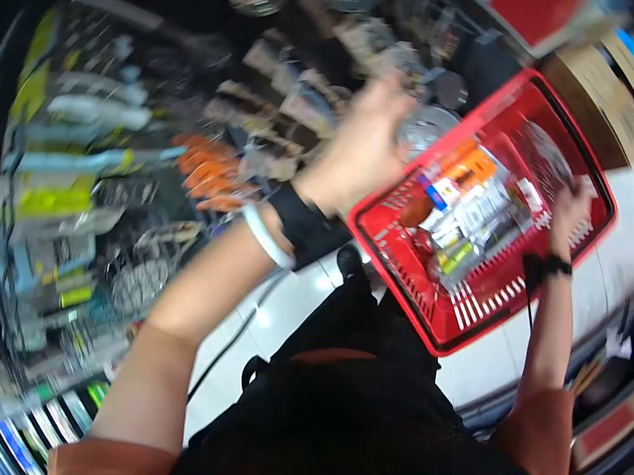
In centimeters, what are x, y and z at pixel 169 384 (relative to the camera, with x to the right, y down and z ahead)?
(-12.4, 12.7, 19.1)

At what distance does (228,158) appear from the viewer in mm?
532

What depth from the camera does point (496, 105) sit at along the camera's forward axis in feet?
1.157

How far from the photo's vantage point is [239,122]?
20.33 inches

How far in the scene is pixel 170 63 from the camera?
33.6 centimetres

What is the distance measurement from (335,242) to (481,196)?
1.546ft

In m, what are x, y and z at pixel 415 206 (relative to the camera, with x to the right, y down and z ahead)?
(0.236, -0.073, 0.634)

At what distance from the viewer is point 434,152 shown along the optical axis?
41.8cm

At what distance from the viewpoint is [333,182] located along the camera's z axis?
0.740 feet

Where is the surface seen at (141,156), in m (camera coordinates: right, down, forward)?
(-0.242, -0.115, 0.321)

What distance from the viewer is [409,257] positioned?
1.943 ft

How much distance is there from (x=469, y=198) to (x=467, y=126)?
22.1 cm

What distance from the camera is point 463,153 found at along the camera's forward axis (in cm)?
58.1

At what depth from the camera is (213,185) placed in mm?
479
